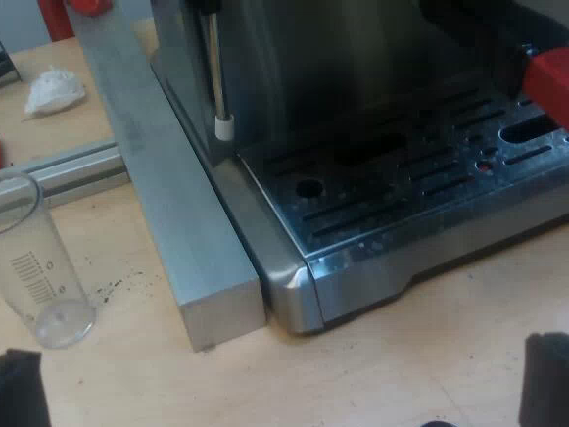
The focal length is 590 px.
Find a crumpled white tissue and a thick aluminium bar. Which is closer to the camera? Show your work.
Crumpled white tissue: at (53, 90), depth ≈ 56.0 cm
Thick aluminium bar: at (172, 206), depth ≈ 40.3 cm
Depths: 40.3 < 56.0
Closer: thick aluminium bar
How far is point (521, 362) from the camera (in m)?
0.358
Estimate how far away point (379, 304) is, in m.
0.395
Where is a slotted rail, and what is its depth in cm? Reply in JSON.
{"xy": [70, 168], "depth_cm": 47.5}
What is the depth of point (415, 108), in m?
0.440
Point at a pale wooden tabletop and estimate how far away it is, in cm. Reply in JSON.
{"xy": [354, 392], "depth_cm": 35.5}
